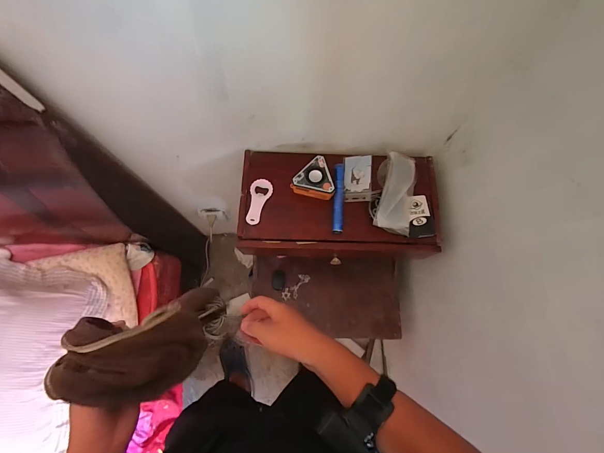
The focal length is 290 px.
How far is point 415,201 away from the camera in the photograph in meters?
0.613

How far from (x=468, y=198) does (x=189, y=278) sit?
0.993 metres

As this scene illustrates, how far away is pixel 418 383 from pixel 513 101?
806 millimetres

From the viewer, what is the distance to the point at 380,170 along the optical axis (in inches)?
25.25

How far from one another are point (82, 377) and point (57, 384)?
2.5cm

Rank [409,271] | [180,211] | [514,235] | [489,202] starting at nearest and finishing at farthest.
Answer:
[514,235] < [489,202] < [409,271] < [180,211]

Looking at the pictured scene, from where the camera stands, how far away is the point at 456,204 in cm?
63.0

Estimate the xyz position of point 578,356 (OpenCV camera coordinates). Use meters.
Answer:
(0.350, 0.165, 0.373)

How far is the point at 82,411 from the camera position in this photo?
1.045 ft

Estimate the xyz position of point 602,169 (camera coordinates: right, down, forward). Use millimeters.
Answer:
(344, -66, 338)

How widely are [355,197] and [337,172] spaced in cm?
6.9

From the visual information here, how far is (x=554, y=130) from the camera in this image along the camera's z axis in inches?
15.57

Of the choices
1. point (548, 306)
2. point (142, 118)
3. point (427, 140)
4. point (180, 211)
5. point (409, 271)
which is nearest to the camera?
point (548, 306)

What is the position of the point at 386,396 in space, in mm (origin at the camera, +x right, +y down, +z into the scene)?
(95, 191, 332)

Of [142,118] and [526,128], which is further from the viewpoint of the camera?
[142,118]

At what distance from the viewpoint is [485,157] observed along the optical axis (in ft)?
1.746

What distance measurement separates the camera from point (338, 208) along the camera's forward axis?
60.9cm

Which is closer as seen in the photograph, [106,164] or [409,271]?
[106,164]

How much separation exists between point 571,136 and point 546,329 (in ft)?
0.872

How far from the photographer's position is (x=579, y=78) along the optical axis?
0.360 metres

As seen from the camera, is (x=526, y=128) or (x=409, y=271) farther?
(x=409, y=271)

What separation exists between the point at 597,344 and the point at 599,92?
29.4cm

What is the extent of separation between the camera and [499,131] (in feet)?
1.606
